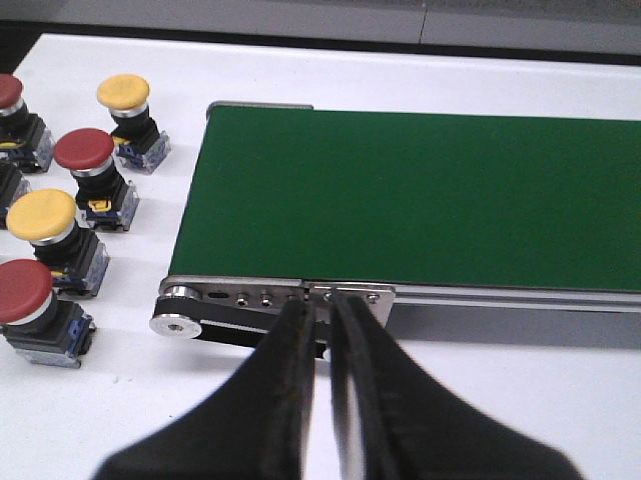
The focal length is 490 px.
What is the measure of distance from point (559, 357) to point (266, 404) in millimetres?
308

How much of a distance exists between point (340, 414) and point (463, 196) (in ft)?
0.779

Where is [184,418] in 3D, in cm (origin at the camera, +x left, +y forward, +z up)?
(1.9, 6.8, -2.8)

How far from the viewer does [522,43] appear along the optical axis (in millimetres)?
531

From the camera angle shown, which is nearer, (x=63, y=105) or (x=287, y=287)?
(x=287, y=287)

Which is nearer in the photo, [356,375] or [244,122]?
[356,375]

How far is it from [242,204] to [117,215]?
0.377ft

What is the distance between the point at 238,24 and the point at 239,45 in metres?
0.021

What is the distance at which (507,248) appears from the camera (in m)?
0.294

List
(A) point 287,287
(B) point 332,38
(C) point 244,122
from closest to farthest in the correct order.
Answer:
(A) point 287,287
(C) point 244,122
(B) point 332,38

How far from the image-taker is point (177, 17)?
20.86 inches

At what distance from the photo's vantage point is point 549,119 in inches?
14.52

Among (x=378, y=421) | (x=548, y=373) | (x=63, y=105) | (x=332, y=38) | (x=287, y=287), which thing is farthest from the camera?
(x=332, y=38)

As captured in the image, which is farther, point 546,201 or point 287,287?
point 546,201

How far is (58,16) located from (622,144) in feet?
1.837

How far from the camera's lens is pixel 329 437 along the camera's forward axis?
0.950 feet

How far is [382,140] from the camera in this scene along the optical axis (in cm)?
35.2

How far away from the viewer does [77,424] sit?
0.293 meters

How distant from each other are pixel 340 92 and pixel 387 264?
0.260 metres

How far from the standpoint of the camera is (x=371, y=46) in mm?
543

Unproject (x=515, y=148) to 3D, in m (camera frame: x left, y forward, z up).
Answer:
(-0.137, 0.349, 0.049)

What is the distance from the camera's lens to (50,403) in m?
0.301

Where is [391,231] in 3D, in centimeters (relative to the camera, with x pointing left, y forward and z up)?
(-4.3, 30.0, -0.8)
